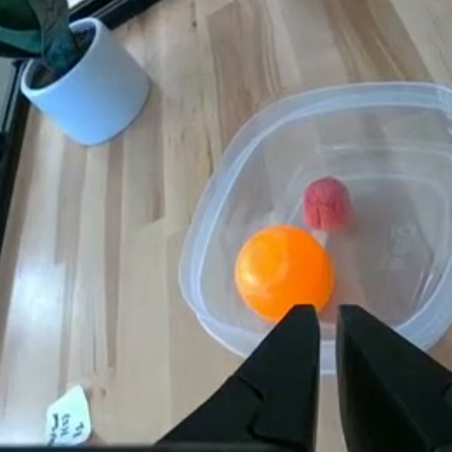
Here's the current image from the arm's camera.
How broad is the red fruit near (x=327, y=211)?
2.8 cm
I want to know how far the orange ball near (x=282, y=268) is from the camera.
29.5 cm
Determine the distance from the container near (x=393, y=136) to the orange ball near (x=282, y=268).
12.7 cm
